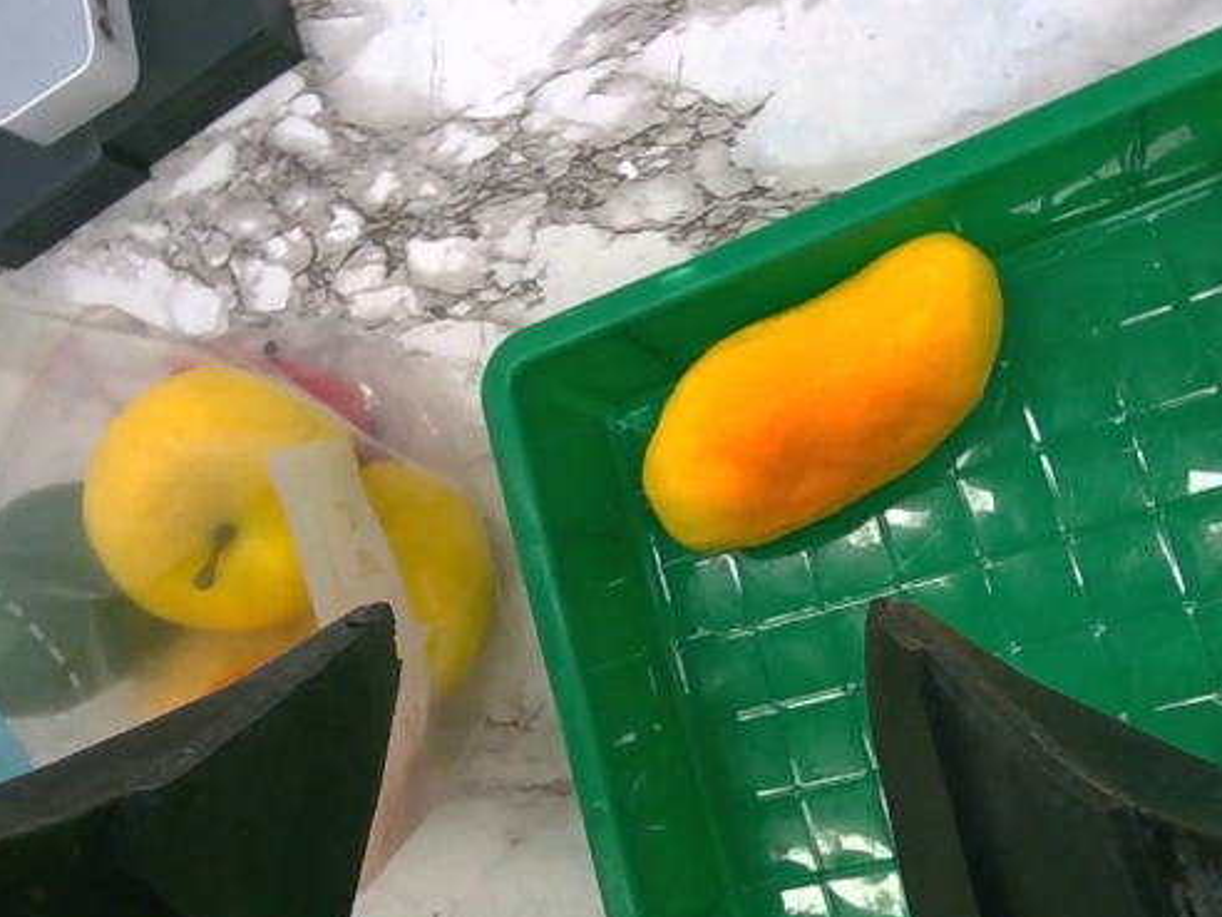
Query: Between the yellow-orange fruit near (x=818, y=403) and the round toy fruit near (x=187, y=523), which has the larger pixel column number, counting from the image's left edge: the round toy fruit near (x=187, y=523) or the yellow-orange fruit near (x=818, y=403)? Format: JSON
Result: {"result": "the yellow-orange fruit"}
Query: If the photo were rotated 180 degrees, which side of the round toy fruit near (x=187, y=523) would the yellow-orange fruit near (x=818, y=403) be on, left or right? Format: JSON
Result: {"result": "left"}
